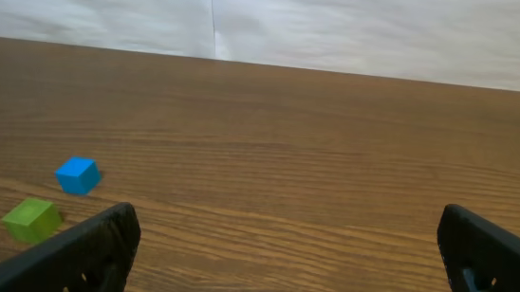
Input: If the image were rotated by two quarter turns, would the green cube at pixel (33, 220) sit on the left or right?
Output: Right
Input: If the camera swivels sideways, in which direction, left or right, does the small blue cube at pixel (77, 174) get centred before it is lost?
Output: Left
